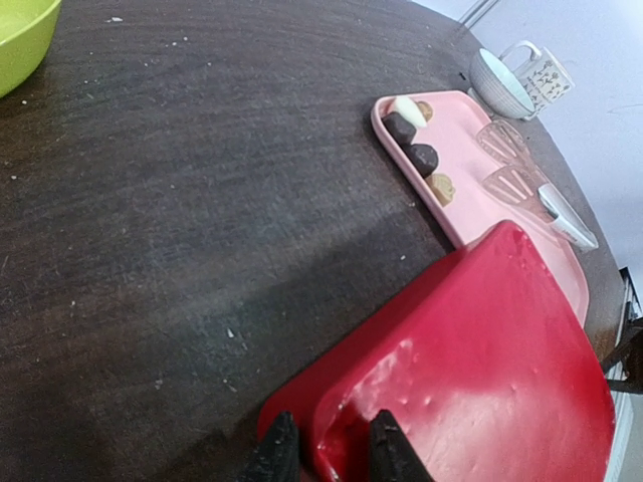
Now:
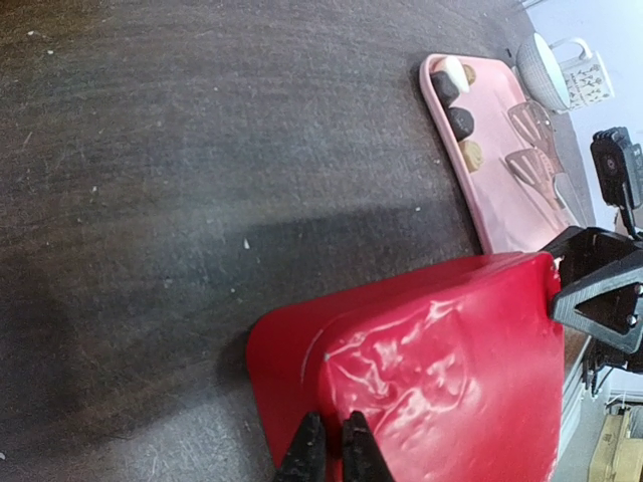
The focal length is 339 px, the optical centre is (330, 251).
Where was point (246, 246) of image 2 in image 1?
[230, 335]
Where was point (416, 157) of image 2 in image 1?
[389, 206]
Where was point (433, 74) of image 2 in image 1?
[385, 117]
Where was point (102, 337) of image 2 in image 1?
[104, 444]
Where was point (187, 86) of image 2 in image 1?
[144, 189]
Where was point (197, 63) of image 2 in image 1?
[150, 165]
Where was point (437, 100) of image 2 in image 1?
[394, 142]
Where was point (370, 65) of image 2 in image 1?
[322, 127]
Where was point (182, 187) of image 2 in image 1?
[156, 288]
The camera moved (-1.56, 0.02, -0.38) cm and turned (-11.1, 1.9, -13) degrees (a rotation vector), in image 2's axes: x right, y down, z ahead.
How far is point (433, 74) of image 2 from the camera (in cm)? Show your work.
Match in image 1: (385, 117)
Lens distortion: too large to triangulate
Depth by eye: about 23.0 cm
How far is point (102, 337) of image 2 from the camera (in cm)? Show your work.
Match in image 1: (104, 444)
Lens distortion: too large to triangulate
Depth by eye: about 10.9 cm
